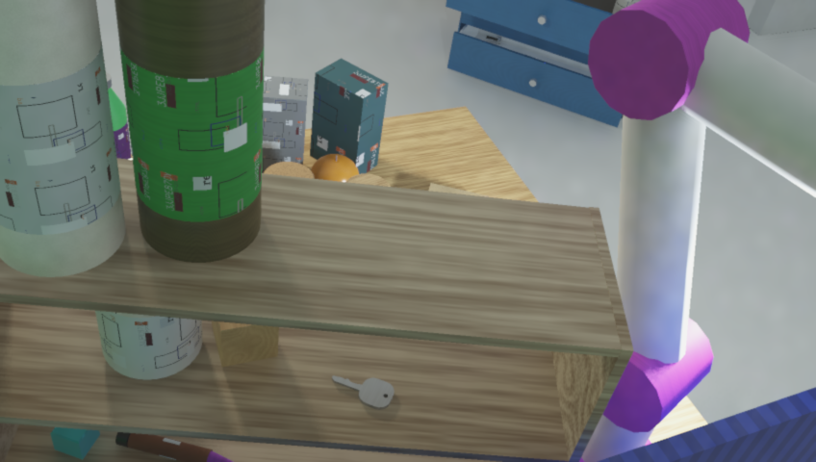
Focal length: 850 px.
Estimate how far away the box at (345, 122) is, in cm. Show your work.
True span ≈ 14.3 cm
Opposite edges: (341, 154), (353, 65)
Apparent span = √((353 - 341)² + (154 - 65)²) = 90 px
Depth = focal length · true span / apparent span = 850 · 14.3 / 90 = 135.1 cm
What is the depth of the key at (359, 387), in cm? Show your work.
True span ≈ 5.4 cm
Opposite edges: (332, 377), (390, 399)
Apparent span = √((390 - 332)² + (399 - 377)²) = 62 px
Depth = focal length · true span / apparent span = 850 · 5.4 / 62 = 74.0 cm
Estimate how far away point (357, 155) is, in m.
1.345
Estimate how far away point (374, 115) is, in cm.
132.5
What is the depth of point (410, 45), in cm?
310.6
